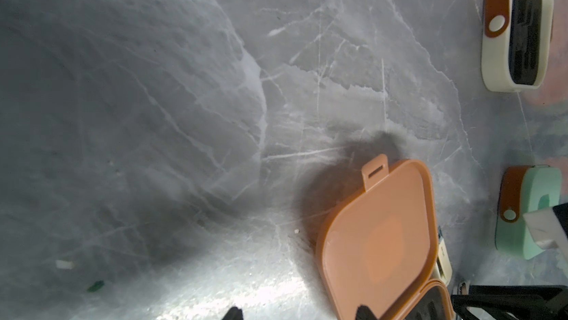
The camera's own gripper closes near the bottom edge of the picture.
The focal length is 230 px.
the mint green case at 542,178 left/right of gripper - right
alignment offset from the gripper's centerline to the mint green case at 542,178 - right by 29.1 centimeters, down by 2.7 centimeters
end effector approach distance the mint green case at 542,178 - 18.8 centimeters
